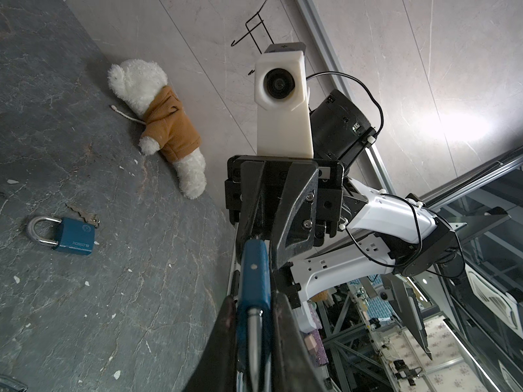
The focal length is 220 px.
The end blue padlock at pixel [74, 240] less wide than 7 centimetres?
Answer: yes
